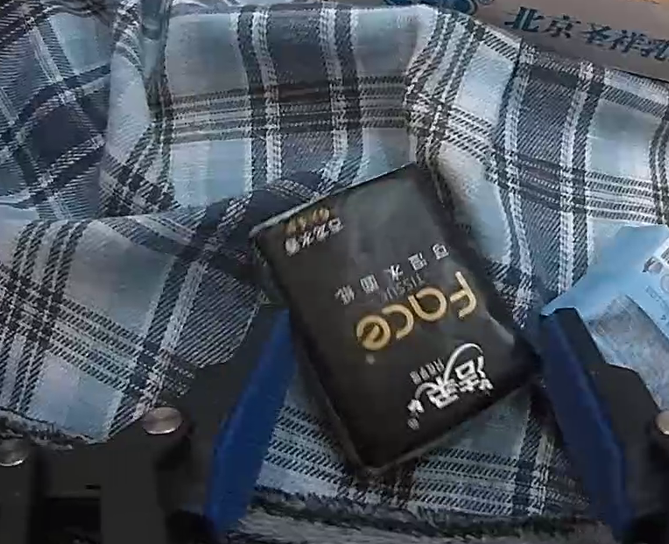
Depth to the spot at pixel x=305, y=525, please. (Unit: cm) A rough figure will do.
The spot at pixel x=305, y=525 is at a depth of 9 cm.

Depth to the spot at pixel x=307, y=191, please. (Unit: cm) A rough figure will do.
The spot at pixel x=307, y=191 is at a depth of 14 cm.

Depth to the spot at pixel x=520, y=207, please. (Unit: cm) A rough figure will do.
The spot at pixel x=520, y=207 is at a depth of 15 cm.

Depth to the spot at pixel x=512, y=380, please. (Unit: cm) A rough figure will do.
The spot at pixel x=512, y=380 is at a depth of 11 cm.

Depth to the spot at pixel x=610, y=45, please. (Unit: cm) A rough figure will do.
The spot at pixel x=610, y=45 is at a depth of 15 cm.

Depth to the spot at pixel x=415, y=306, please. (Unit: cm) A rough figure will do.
The spot at pixel x=415, y=306 is at a depth of 12 cm.

